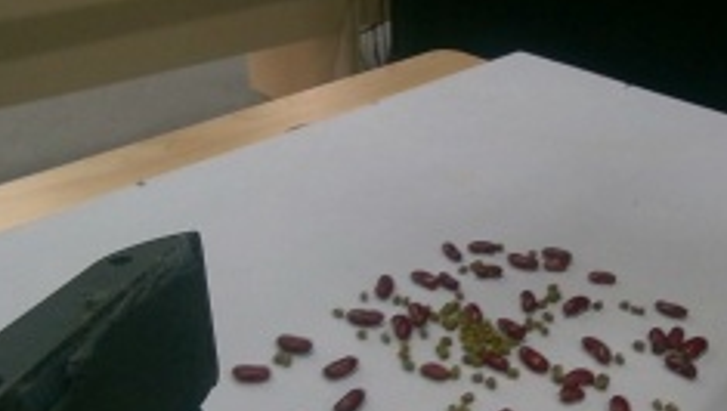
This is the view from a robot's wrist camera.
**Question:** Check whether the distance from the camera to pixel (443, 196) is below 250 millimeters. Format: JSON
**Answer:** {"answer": false}

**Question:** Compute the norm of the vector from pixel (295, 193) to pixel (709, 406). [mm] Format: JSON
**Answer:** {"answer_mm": 273}

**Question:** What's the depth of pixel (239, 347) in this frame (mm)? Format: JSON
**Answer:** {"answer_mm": 314}

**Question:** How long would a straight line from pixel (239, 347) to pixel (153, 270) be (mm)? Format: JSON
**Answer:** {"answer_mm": 243}

